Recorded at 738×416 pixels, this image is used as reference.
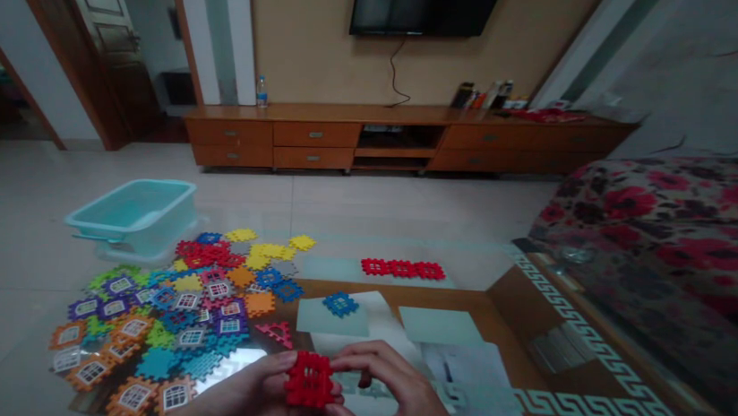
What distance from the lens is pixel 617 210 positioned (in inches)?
44.39

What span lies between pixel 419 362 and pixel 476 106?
84.20 inches

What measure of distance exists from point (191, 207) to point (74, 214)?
0.756 ft

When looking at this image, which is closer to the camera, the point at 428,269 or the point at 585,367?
the point at 428,269

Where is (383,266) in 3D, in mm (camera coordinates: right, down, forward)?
(27, 165, 618)

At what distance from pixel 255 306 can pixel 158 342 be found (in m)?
0.167

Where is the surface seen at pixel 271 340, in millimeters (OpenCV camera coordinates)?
(-150, 281, 400)

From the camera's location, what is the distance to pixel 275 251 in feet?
1.926

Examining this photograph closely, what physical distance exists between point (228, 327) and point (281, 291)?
126 millimetres

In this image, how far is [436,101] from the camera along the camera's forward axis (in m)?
2.140

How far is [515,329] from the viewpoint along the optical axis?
903 mm

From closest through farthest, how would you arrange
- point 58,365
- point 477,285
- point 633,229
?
1. point 58,365
2. point 633,229
3. point 477,285

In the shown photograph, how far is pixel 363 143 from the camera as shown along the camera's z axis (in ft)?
6.152

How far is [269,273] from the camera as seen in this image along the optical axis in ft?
1.696

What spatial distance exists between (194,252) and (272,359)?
427 mm

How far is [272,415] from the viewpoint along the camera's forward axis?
0.757ft

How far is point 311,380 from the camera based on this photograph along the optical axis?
232 millimetres

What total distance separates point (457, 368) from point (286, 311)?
1.841 feet

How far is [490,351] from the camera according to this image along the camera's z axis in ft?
2.675

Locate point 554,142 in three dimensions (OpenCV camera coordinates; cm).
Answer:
(98.4, -47.0, 199.7)

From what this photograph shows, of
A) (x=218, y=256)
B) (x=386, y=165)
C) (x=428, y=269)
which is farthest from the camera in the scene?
(x=386, y=165)

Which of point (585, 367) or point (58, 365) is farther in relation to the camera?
point (585, 367)

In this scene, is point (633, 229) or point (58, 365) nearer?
point (58, 365)
